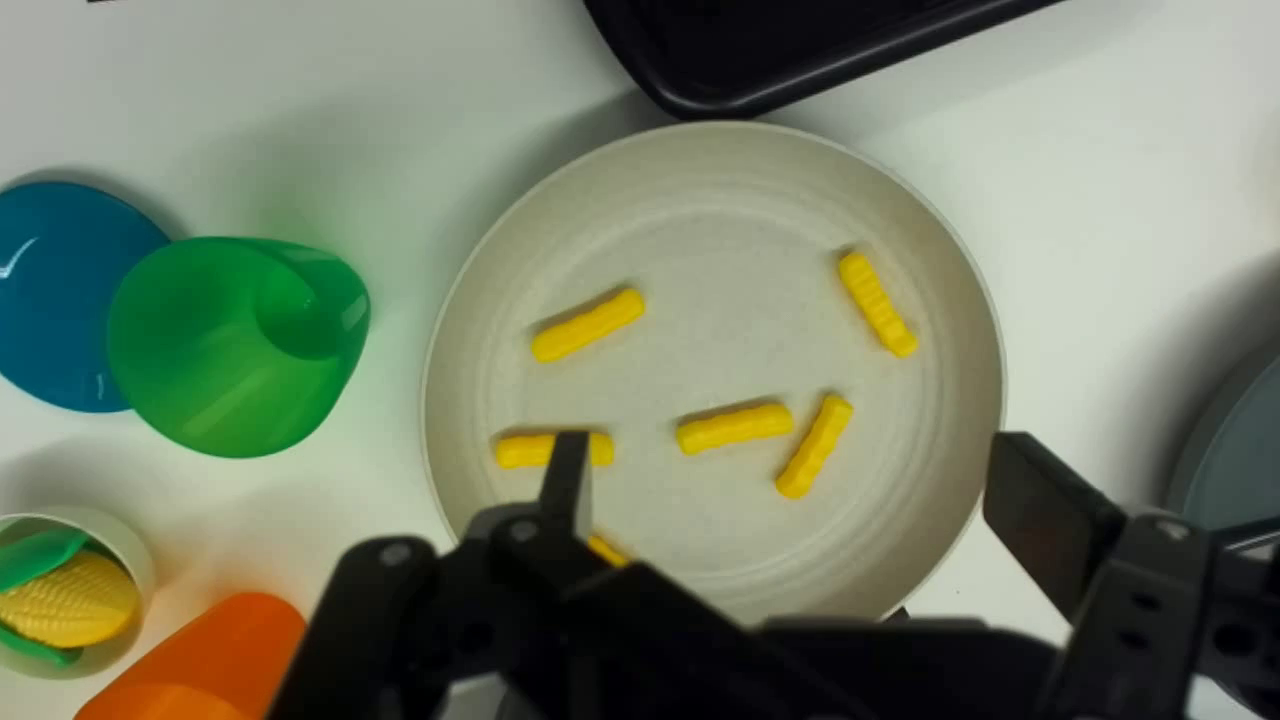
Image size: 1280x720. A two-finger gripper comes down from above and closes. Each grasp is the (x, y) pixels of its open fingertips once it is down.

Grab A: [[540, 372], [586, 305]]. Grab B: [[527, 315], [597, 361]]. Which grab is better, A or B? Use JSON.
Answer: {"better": "B", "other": "finger_hits_object"}

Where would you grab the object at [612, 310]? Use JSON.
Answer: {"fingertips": [[570, 289], [606, 357]]}

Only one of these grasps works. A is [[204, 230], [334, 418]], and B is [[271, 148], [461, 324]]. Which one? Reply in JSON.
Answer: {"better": "A", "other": "slips"}

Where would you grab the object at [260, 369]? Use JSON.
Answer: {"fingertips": [[247, 215], [366, 393]]}

